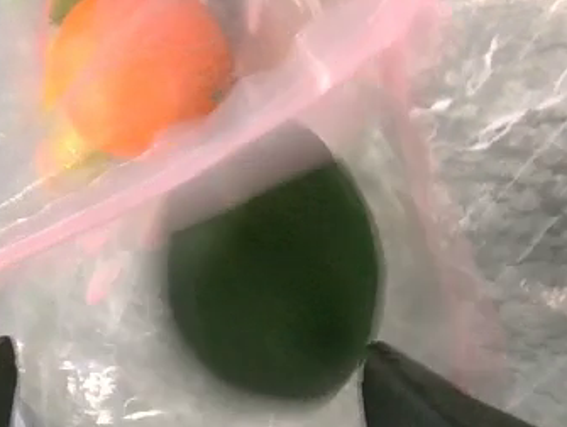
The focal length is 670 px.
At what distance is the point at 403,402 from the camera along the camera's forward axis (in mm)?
118

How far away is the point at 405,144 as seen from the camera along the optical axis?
262 millimetres

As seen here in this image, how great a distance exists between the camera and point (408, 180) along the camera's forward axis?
10.33 inches

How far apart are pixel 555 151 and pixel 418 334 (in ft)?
0.281

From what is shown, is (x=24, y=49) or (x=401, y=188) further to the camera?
(x=24, y=49)

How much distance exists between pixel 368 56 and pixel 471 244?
81 mm

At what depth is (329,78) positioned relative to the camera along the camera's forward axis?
0.276 meters

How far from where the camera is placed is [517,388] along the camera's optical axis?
0.244 metres

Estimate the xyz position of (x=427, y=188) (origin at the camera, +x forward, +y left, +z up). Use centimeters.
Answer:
(25.8, -5.3, 0.9)

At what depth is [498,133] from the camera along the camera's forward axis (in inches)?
9.39

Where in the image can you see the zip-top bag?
(95, 348)

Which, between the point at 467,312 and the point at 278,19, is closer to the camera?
the point at 467,312

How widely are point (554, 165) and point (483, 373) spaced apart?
79 mm

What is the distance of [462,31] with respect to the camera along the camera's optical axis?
9.53 inches

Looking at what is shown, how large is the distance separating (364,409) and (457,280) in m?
0.116

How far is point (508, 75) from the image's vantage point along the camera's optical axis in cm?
23.4

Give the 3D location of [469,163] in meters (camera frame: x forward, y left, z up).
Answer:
(0.246, -0.065, 0.017)

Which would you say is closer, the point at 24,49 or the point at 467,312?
the point at 467,312
